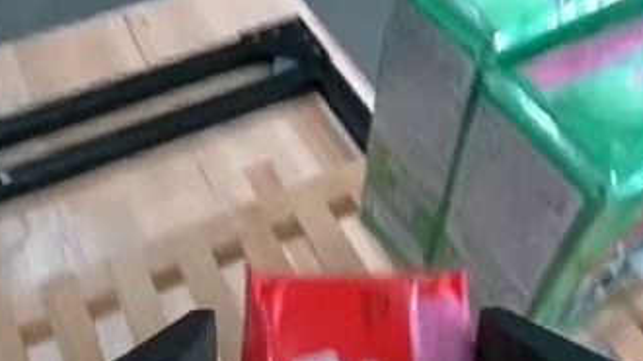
> What horizontal-and-vertical displacement aligns the gripper with the green cereal box near (640, 127) in centimeters?
Right 6.5 cm, up 2.7 cm.
> Suppose you drive the end effector forward by 3 cm. Would you still come up short of the green cereal box near (640, 127)?
Yes.
